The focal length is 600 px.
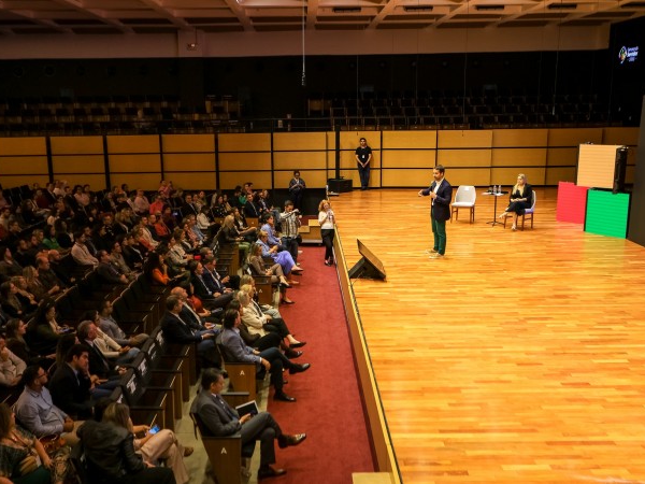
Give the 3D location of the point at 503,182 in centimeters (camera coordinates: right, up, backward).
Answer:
(474, 156, -1574)

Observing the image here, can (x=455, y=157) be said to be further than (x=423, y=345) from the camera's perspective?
Yes

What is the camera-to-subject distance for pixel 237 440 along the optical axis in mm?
4729

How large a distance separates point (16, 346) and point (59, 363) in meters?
0.75

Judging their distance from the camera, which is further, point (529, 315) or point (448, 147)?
point (448, 147)

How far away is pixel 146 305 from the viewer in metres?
7.58

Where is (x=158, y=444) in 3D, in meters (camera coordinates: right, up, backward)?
(-1.20, -1.49, -4.46)

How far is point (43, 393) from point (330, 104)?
15.3m

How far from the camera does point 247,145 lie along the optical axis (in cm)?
1619

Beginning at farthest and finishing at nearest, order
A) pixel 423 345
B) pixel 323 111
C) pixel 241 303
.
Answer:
pixel 323 111, pixel 241 303, pixel 423 345

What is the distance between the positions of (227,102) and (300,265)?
29.2 ft

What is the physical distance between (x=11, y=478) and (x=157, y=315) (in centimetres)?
373

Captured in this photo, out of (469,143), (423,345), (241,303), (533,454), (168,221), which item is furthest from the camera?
(469,143)

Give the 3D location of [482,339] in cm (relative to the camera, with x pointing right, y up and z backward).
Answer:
(158, -97, -597)

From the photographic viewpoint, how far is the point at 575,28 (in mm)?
18779

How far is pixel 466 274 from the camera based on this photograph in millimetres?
8051

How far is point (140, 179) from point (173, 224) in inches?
181

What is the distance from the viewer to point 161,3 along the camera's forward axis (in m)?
14.1

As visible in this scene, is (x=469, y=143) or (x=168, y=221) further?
(x=469, y=143)

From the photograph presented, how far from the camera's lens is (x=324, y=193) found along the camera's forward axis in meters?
16.3

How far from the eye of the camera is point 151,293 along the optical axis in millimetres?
8088

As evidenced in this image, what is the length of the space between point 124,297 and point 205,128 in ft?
34.3

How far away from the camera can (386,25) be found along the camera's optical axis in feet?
59.6
